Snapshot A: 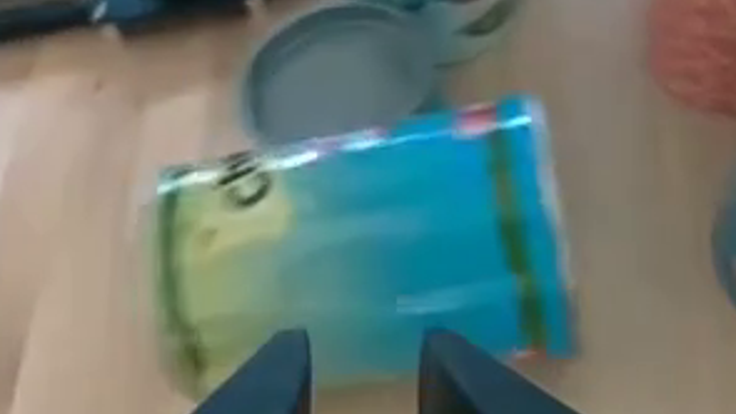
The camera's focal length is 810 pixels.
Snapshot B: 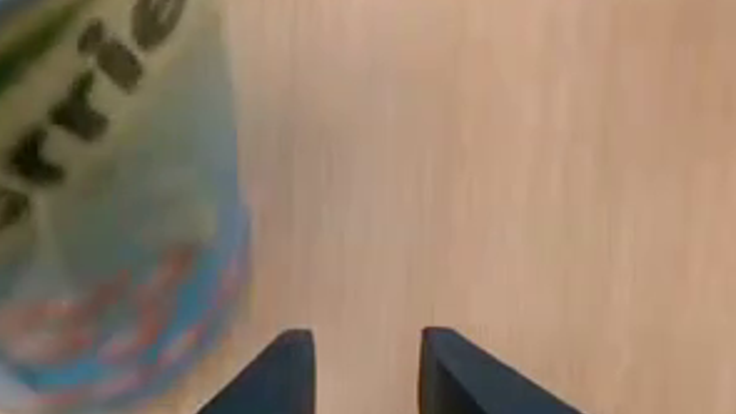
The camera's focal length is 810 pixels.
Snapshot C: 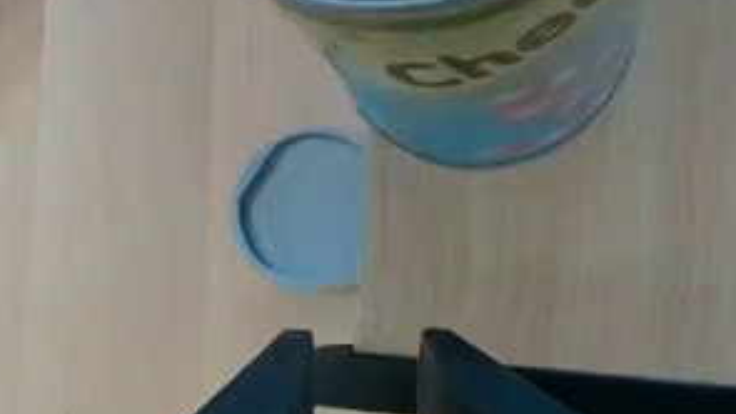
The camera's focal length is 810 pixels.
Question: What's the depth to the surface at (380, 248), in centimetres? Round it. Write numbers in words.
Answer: Nineteen centimetres.

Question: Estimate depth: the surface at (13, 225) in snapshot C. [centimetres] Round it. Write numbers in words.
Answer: Thirty-eight centimetres.

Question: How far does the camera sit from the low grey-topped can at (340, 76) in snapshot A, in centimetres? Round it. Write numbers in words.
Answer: Twenty-seven centimetres.

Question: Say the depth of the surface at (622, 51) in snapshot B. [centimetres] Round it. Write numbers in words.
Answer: Sixteen centimetres.

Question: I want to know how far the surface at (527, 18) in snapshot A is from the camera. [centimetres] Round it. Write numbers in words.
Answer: Thirty centimetres.

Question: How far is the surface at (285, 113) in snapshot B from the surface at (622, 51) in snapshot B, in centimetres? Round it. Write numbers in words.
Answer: Six centimetres.

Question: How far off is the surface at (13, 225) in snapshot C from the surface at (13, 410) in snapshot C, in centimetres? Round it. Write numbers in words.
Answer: Nine centimetres.

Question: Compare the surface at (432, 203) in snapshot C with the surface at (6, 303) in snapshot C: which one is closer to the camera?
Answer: The surface at (432, 203) in snapshot C.

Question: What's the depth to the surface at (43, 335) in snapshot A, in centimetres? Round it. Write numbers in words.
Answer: Forty-five centimetres.

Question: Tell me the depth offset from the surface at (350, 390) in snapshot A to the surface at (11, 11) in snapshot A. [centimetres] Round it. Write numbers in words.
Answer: Thirty-six centimetres.

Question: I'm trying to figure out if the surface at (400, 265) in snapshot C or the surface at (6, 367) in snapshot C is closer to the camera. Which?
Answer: The surface at (400, 265) in snapshot C.

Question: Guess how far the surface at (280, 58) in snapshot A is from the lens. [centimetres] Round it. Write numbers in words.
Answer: Twenty-eight centimetres.

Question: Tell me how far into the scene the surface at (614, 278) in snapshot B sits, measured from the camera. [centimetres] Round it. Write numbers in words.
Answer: Fourteen centimetres.

